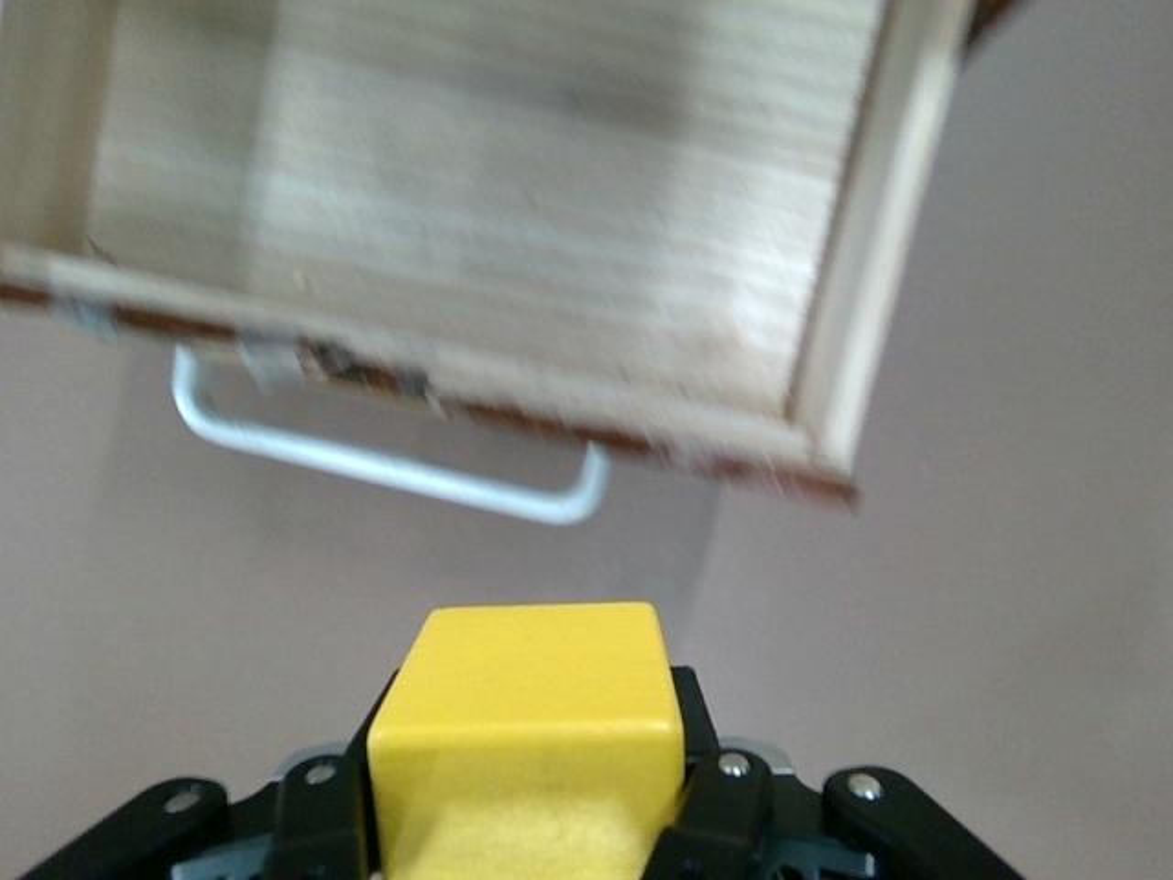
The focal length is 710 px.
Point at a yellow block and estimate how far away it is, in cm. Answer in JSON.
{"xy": [526, 737], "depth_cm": 10.9}
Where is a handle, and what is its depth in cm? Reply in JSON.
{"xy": [275, 448], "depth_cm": 26.4}
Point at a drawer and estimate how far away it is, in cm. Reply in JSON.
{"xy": [613, 224], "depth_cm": 28.6}
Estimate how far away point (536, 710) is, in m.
0.114
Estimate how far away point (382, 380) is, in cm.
24.6
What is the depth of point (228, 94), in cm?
28.7
